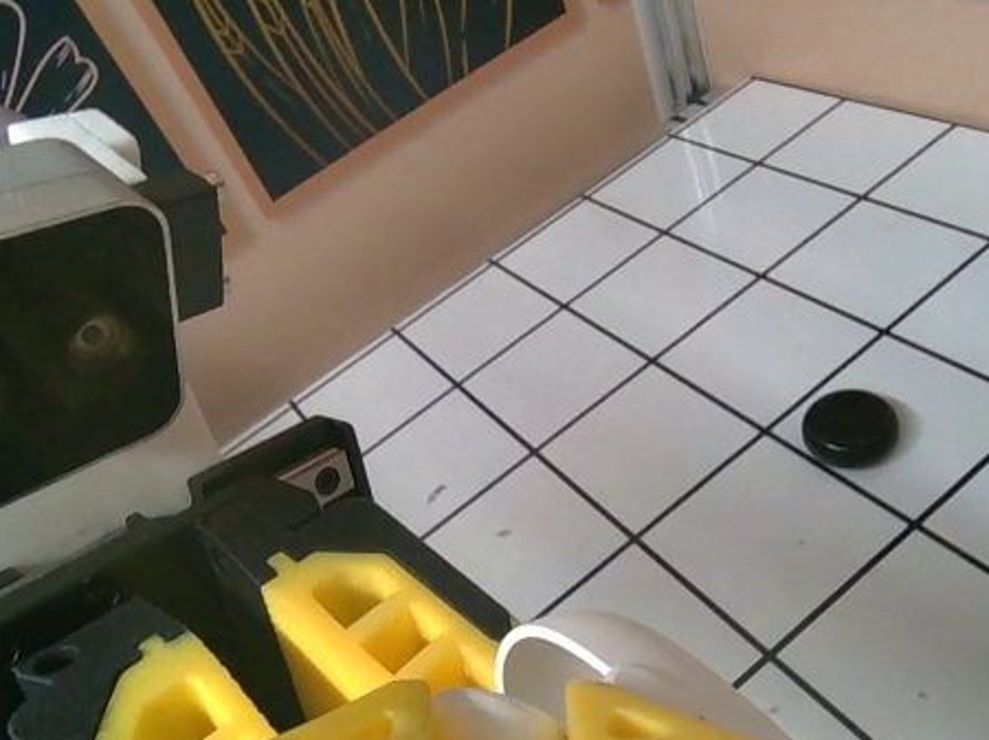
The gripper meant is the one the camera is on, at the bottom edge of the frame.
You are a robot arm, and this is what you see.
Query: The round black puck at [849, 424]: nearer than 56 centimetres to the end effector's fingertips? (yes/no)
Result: Yes.
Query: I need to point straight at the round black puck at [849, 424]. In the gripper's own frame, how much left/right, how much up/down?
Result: Right 19.2 centimetres and down 14.0 centimetres.
